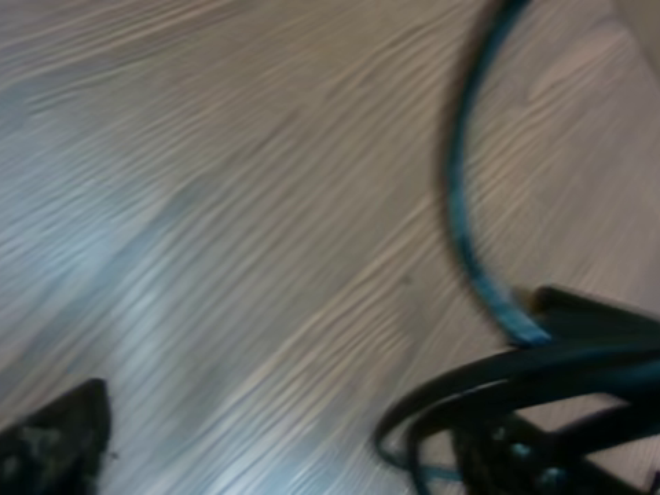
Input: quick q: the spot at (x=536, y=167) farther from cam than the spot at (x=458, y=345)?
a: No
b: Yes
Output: b: Yes
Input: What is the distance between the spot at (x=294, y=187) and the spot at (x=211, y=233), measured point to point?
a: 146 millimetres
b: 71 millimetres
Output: b: 71 millimetres
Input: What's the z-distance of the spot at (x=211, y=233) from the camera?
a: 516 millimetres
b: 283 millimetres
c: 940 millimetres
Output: b: 283 millimetres
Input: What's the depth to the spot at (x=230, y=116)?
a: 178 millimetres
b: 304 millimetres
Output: b: 304 millimetres
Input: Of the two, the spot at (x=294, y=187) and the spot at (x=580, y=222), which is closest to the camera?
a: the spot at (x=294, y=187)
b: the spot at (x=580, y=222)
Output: a: the spot at (x=294, y=187)
